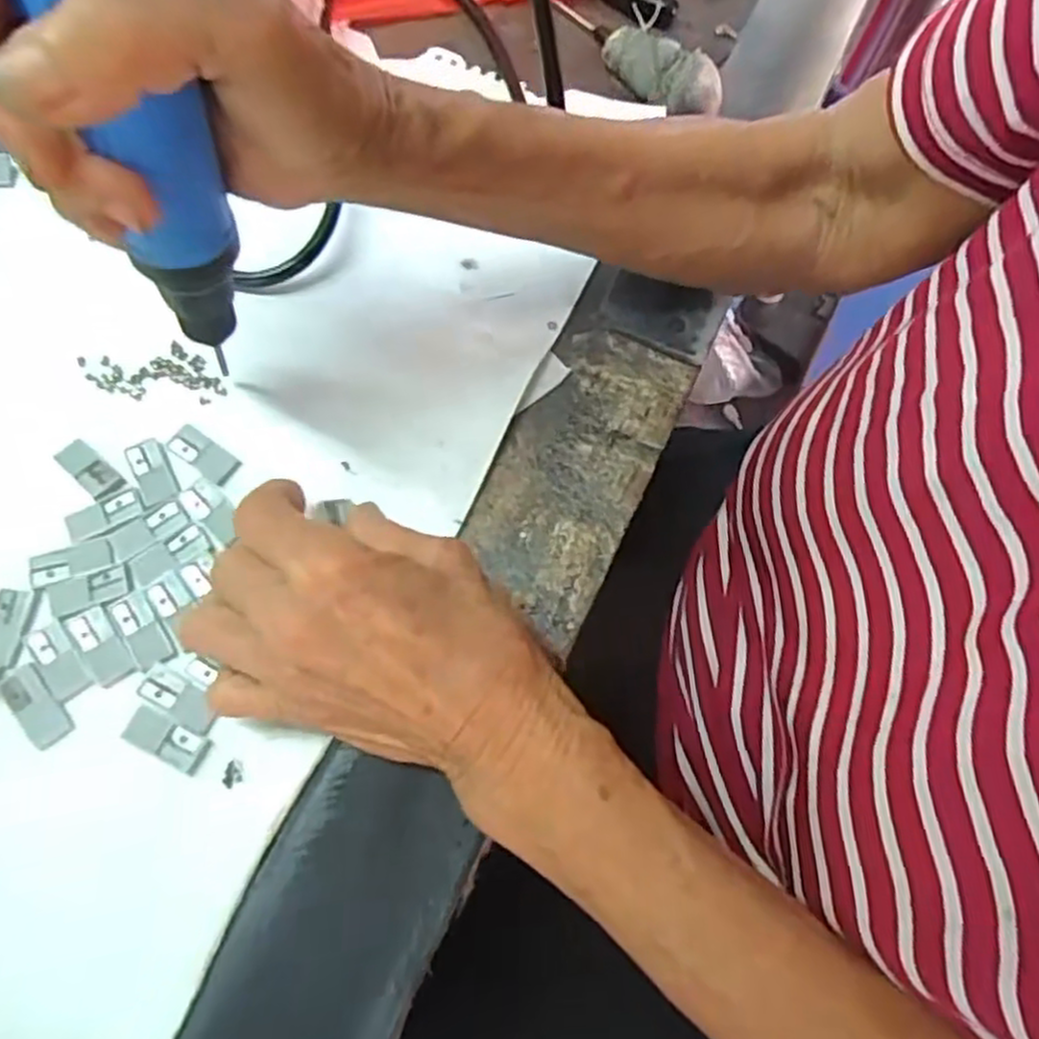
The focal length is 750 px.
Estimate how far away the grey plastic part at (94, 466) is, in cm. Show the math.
Edges: (67, 445), (115, 491)
True size ≈ 2.6 cm
Size in the image = √((115 − 67)² + (491 − 445)²) = 66 px
Depth = focal length × true size / size in the image = 750 × 2.6 / 66 = 29.5 cm
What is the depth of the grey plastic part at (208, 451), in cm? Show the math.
Edges: (176, 432), (231, 477)
True size ≈ 2.8 cm
Size in the image = √((231 − 176)² + (477 − 432)²) = 71 px
Depth = focal length × true size / size in the image = 750 × 2.8 / 71 = 29.6 cm
